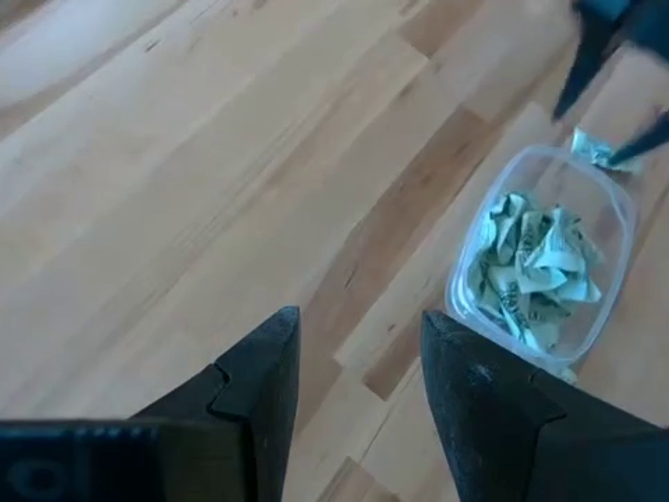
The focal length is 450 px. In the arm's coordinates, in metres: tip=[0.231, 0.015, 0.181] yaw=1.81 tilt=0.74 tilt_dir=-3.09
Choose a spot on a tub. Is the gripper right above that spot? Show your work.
Tub: at (615, 279)
Spot straight below the gripper: (291, 396)
Error right in the image ≈ 0.244 m
Error up in the image ≈ 0.087 m
Image right, in the arm's axes = (cos(yaw), sin(yaw)) = (cos(1.81), sin(1.81)) = (-0.237, 0.972)
Image up, in the arm's axes = (-sin(yaw), cos(yaw)) = (-0.972, -0.237)
Move = error right * image right + error up * image up = 0.244 * (-0.237, 0.972) + 0.087 * (-0.972, -0.237) = (-0.142, 0.217) m
New position = tip + move = (0.231, 0.015) + (-0.142, 0.217) = (0.089, 0.232) m
Length of the move = sqrt((-0.142)^2 + 0.217^2) = 0.259 m
Lined up (within 0.02 m)? 0.259 >= 0.02, so no
